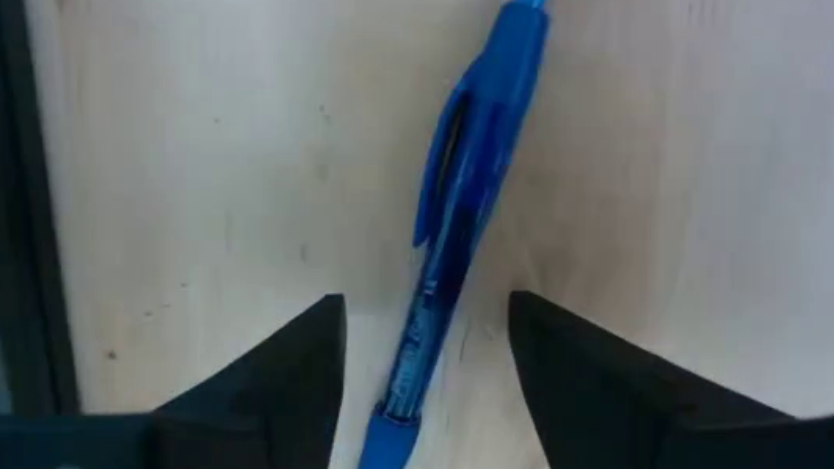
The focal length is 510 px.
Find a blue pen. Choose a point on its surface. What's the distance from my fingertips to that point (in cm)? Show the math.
Where the fingertips would meet: pixel (427, 315), depth ≈ 11.0 cm
Blue pen: pixel (456, 245), depth ≈ 9.8 cm
Ahead = object depth - fingertip depth = 9.8 - 11.0 = -1.2 cm
Right of the fingertips ≈ 0.5 cm
Down from the fingertips ≈ -1.5 cm
Distance = √(ahead² + right² + down²) = √((-1.2)² + 0.5² + (-1.5)²) = 2.0 cm
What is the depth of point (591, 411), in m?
0.073
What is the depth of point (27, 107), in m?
0.106
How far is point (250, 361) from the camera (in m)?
0.073
